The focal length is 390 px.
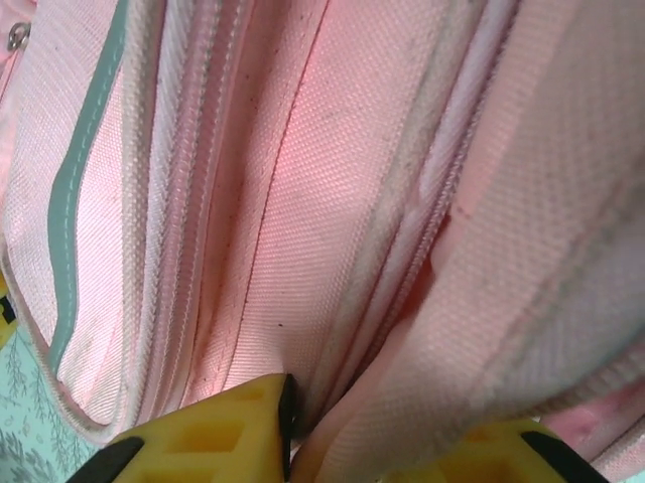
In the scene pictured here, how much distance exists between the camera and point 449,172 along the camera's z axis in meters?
0.07

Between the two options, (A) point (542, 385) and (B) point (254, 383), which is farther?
(B) point (254, 383)

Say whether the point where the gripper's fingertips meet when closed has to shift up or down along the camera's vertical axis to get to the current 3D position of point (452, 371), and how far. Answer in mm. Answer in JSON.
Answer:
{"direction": "up", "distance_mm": 18}

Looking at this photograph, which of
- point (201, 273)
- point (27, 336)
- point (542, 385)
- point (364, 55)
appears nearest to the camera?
point (542, 385)

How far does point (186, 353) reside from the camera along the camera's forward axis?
107 mm

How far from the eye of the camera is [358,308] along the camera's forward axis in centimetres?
8.1

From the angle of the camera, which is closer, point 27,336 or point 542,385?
point 542,385

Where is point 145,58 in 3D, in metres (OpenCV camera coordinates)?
(-0.032, -0.032, 0.068)

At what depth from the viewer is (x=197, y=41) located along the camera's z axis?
6.8 centimetres

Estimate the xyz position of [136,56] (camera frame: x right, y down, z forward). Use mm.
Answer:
(-33, -32, 68)

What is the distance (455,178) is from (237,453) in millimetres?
56

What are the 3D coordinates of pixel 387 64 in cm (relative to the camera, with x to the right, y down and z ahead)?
(1.1, -3.2, 7.1)

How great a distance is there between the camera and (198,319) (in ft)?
0.34

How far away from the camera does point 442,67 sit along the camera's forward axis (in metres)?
0.07

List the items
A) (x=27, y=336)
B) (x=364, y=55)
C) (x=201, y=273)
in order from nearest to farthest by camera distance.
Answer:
1. (x=364, y=55)
2. (x=201, y=273)
3. (x=27, y=336)

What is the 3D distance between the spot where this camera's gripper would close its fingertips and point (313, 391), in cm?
0.6

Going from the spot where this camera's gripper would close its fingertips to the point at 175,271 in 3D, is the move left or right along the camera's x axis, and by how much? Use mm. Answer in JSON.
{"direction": "left", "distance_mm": 36}

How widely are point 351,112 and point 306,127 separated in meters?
0.01

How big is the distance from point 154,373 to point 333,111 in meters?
0.08

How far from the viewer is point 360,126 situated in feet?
0.25

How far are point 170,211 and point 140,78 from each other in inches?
1.03

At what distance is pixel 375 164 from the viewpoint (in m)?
0.07

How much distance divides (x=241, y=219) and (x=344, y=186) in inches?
1.14

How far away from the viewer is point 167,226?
0.275 feet

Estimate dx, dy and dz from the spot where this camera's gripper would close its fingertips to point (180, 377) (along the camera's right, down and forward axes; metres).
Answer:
(-0.042, 0.003, 0.017)

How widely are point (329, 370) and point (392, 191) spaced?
4.2cm

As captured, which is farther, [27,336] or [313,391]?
[27,336]
